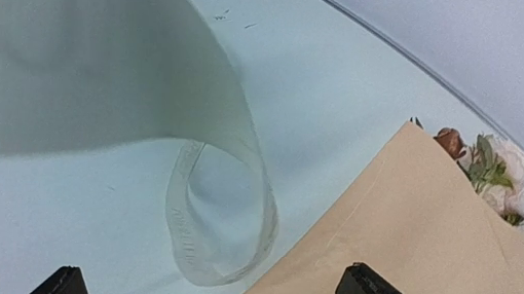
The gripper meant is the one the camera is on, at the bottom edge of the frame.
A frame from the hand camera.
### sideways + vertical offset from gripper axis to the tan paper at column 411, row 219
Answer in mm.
right: 181 mm / down: 126 mm

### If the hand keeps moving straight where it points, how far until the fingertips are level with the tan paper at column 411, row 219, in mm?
approximately 142 mm

